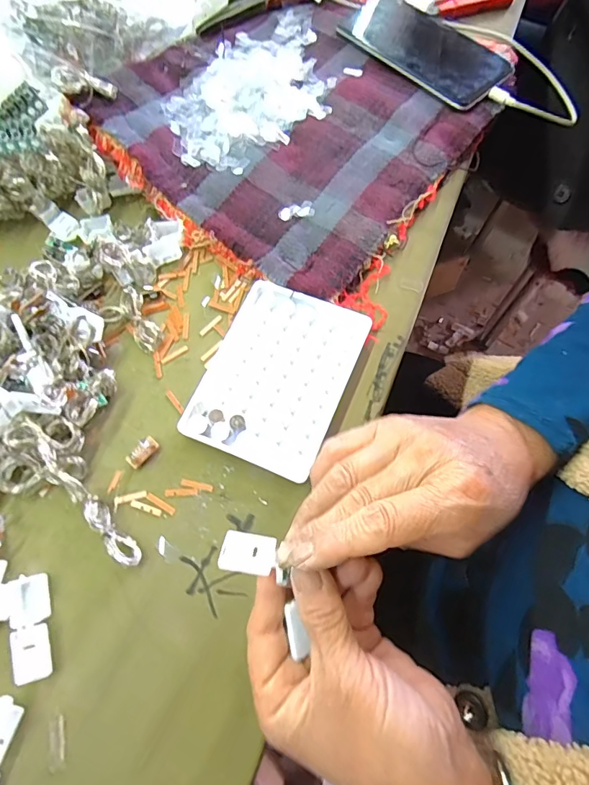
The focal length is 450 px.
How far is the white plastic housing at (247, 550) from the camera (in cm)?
23.3
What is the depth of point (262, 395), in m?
0.31
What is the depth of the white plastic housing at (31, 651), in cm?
25.8
